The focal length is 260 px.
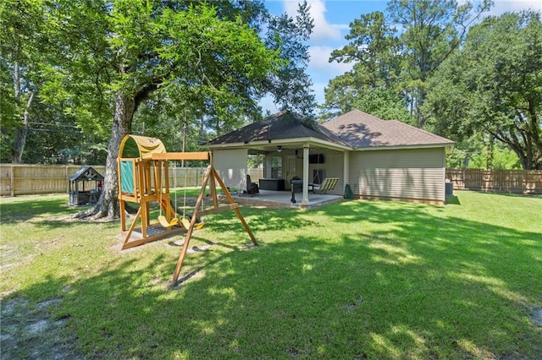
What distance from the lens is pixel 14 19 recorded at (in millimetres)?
5582

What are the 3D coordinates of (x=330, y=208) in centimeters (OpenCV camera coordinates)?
(213, 101, 931)

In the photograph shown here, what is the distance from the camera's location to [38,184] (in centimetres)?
1344

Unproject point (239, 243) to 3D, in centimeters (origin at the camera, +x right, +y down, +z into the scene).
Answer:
(-62, 125, 507)

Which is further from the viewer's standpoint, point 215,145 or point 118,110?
point 215,145

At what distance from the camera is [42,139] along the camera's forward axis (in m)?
21.4

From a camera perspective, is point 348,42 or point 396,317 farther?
point 348,42

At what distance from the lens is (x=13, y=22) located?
5645mm

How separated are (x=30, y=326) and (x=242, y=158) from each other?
29.2 feet

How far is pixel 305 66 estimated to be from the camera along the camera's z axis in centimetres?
828

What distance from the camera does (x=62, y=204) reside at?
33.2ft

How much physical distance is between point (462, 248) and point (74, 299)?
607cm

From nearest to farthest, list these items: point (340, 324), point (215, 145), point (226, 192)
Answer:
point (340, 324)
point (226, 192)
point (215, 145)

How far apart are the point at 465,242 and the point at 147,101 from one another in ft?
33.7

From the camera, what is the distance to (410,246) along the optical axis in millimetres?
4918

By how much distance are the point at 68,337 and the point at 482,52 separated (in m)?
21.6

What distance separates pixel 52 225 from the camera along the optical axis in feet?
21.2

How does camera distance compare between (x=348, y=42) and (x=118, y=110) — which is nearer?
(x=118, y=110)

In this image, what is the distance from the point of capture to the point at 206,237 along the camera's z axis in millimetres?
5516

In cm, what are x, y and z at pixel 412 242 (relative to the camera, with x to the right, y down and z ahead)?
(278, 124, 514)

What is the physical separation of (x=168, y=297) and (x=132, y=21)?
516 cm

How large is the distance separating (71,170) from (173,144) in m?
9.37

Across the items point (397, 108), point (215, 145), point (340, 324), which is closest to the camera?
point (340, 324)
